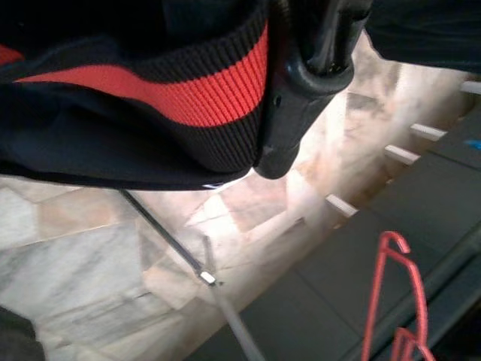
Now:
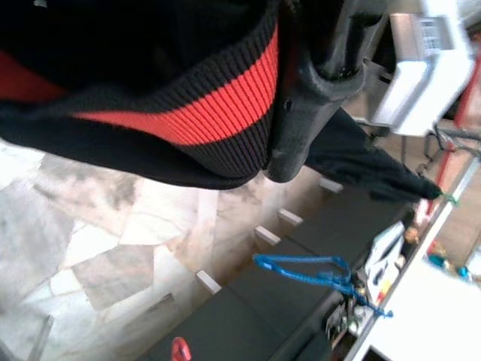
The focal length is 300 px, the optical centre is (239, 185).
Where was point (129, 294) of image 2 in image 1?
[267, 218]
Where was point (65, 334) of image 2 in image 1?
[220, 252]
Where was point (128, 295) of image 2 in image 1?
[267, 219]
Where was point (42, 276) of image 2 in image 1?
[198, 201]
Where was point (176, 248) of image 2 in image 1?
[306, 172]
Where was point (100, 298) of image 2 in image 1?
[243, 221]
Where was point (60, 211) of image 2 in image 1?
hidden
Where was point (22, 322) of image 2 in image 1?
[188, 240]
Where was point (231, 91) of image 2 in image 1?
moved
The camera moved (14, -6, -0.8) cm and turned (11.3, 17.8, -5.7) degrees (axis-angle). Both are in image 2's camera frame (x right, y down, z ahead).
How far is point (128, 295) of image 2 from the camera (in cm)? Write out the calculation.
Match in image 1: (267, 219)
Lens distortion: small
Without the rotation = (267, 219) rotated by (-11.3, -17.8, 5.7) degrees = (165, 281)
Parallax in x = 165 - 128 = 37 px
Pixels from centre = 165 - 239 = -74 px
Depth = (focal length * move right - pixels from centre * move ahead) / parallax = (300 * 14 - (-74) * (-0.8)) / 37 = (4200 - 59.2) / 37 = 4140.8 / 37 = 111.9 cm
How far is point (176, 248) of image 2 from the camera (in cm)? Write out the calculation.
Match in image 1: (306, 172)
Lens distortion: small
Without the rotation = (306, 172) rotated by (-11.3, -17.8, 5.7) degrees = (210, 234)
Parallax in x = 210 - 176 = 34 px
Pixels from centre = 210 - 239 = -29 px
Depth = (focal length * move right - pixels from centre * move ahead) / parallax = (300 * 14 - (-29) * (-0.8)) / 34 = (4200 - 23.2) / 34 = 4176.8 / 34 = 122.8 cm
